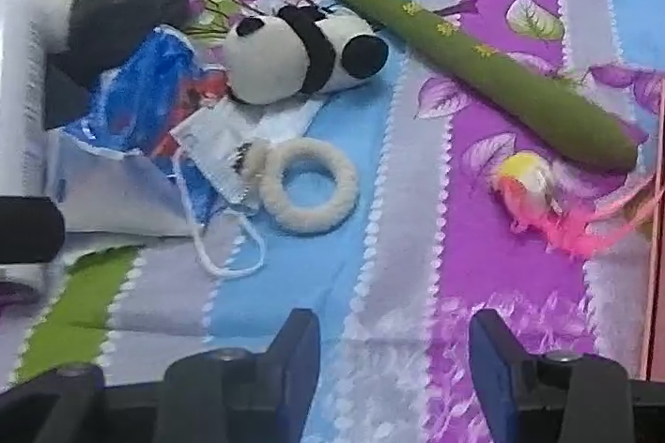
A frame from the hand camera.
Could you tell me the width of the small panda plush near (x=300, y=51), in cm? 6.1 cm
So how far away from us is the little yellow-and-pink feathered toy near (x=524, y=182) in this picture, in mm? 369 mm
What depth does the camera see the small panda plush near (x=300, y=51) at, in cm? 44.6 cm
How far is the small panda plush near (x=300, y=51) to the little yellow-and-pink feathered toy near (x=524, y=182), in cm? 17.3 cm
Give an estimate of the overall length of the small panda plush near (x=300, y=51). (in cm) 10.1 cm
